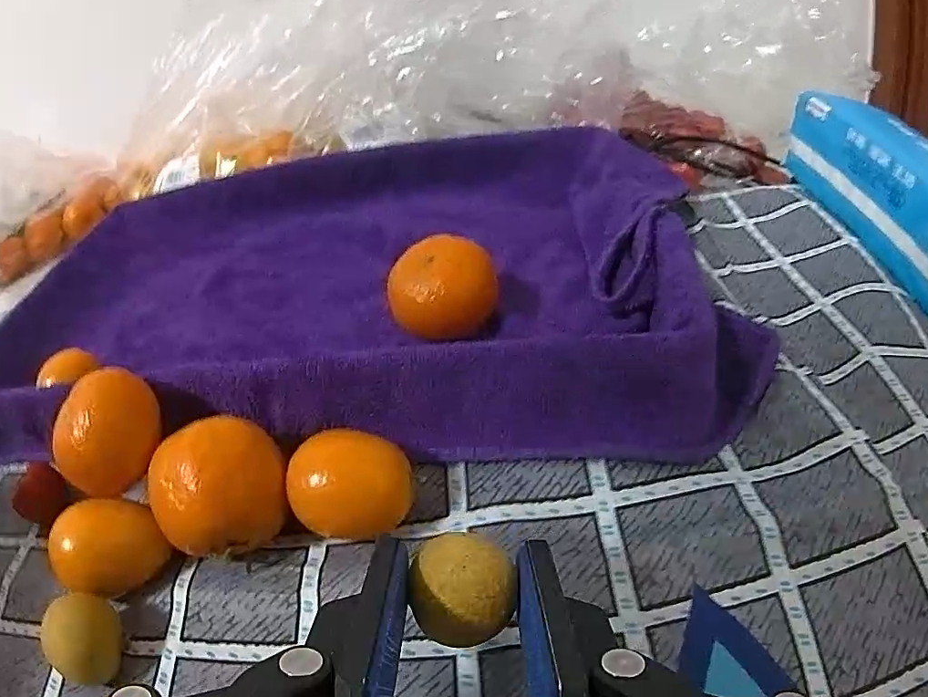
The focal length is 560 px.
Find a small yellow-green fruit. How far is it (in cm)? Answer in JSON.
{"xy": [461, 587], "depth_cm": 10.7}
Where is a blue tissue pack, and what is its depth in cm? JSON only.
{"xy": [917, 205], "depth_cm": 17.9}
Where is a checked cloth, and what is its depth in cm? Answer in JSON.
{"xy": [907, 486], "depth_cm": 13.2}
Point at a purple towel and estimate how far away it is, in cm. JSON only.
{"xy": [305, 283], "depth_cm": 25.9}
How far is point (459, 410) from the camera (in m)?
0.161
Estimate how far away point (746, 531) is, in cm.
13.7
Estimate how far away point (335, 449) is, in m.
0.148
